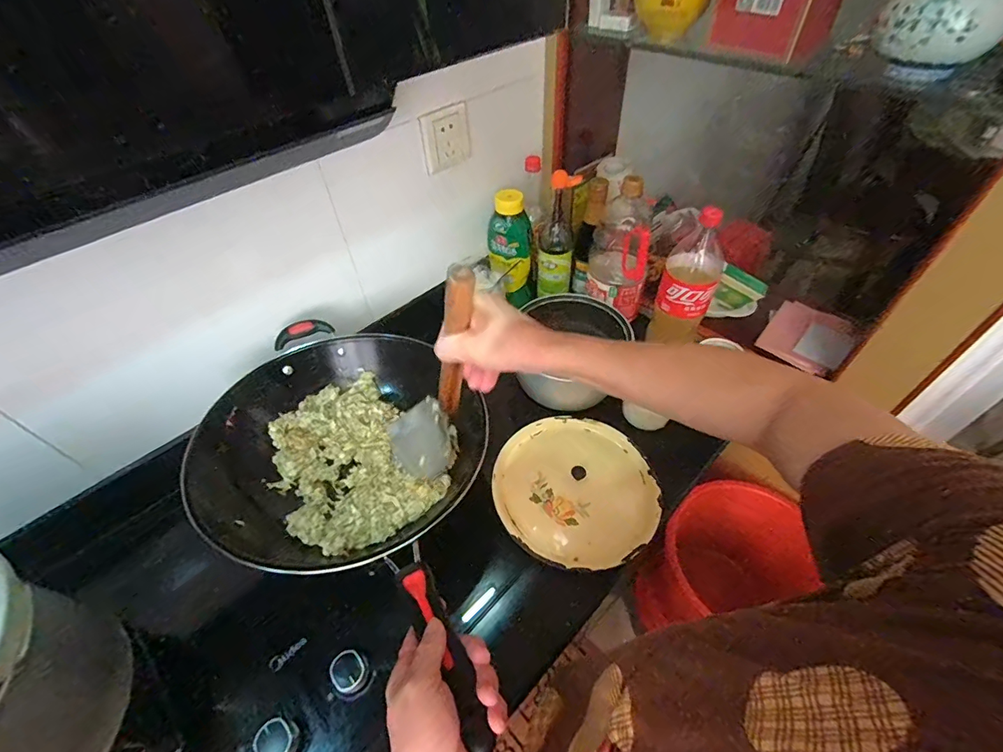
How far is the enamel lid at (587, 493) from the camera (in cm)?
68.2
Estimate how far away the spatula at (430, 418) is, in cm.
50.3
